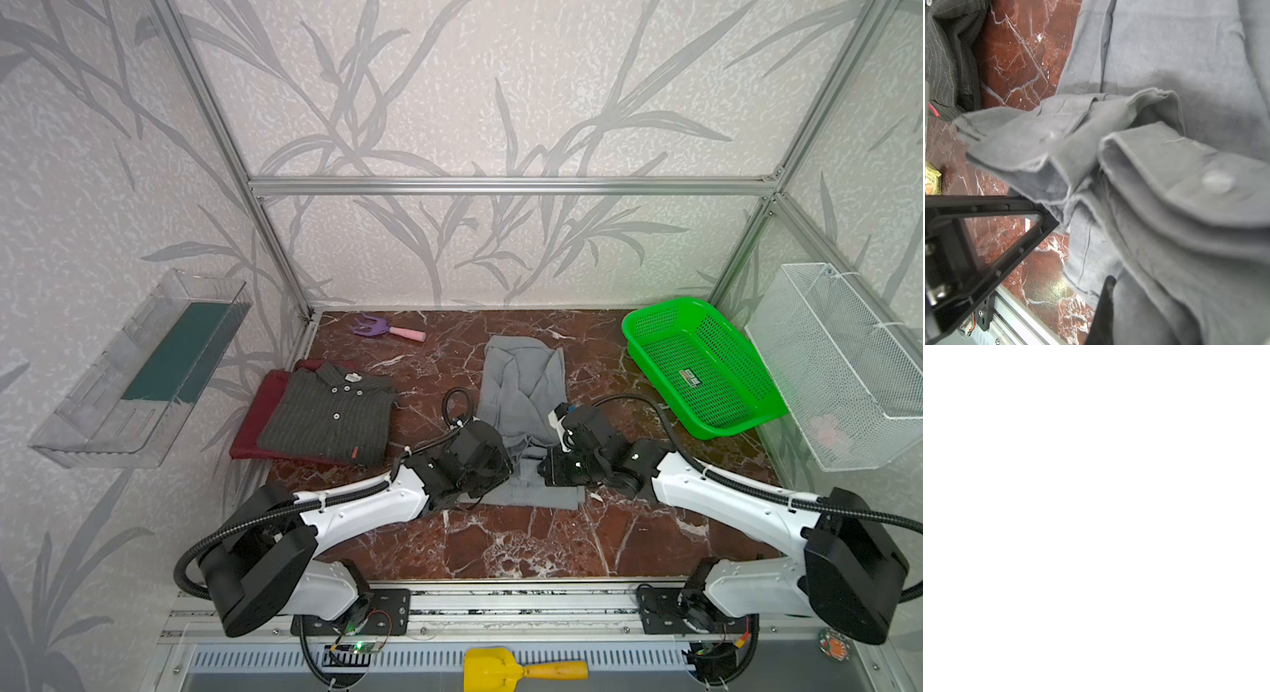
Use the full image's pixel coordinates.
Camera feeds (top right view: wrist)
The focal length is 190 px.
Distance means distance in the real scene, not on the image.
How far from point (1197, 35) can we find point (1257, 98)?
5.4cm

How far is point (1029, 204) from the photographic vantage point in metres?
0.123

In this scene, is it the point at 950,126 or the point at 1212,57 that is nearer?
the point at 1212,57

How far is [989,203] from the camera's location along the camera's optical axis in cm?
11.5

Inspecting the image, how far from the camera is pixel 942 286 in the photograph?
104 millimetres

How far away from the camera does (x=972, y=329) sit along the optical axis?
355 mm

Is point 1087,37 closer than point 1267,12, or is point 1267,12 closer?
point 1267,12

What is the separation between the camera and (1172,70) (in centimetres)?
13.5

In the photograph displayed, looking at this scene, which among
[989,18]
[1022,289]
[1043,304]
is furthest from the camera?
[989,18]

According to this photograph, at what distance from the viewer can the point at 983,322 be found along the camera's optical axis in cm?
34.2

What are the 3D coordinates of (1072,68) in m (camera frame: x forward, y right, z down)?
(0.192, -0.023, -0.095)

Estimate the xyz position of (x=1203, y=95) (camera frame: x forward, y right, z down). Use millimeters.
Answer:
(123, 71, -48)

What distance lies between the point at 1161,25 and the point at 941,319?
20.8 cm

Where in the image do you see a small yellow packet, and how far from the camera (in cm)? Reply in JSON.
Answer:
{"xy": [932, 178], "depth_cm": 43.8}

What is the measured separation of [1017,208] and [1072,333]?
19.8cm

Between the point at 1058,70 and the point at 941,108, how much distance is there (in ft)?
0.690

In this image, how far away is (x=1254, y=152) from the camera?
11.4cm

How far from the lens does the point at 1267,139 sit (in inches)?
4.31
